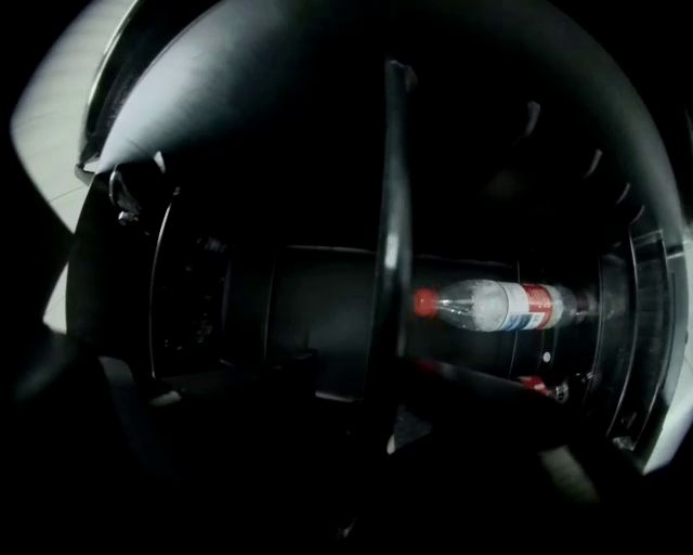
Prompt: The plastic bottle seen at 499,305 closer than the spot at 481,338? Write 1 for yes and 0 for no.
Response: 1

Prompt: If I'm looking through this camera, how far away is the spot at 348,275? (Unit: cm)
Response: Close to 28 cm.

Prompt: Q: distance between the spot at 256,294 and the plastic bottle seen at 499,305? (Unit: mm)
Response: Approximately 392 mm.

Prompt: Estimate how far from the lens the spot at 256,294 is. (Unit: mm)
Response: 300 mm.

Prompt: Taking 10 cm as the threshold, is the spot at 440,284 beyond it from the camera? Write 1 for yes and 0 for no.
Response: 1

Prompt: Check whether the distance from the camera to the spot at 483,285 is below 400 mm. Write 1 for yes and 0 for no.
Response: 1

